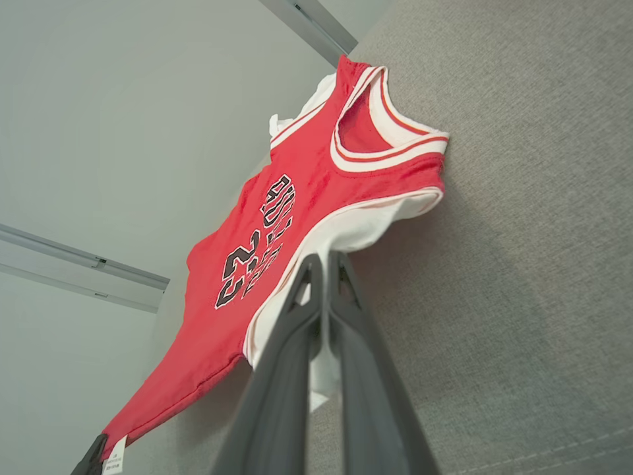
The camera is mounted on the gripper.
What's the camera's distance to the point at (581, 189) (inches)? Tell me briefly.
It's 6in away.

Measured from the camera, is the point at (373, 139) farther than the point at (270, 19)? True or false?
false

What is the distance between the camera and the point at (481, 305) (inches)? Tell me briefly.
7in.

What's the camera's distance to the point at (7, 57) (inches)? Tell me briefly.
Maybe 25in.

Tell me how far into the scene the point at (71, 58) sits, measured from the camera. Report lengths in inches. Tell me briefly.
About 26in.

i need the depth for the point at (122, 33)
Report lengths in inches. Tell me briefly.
26in.

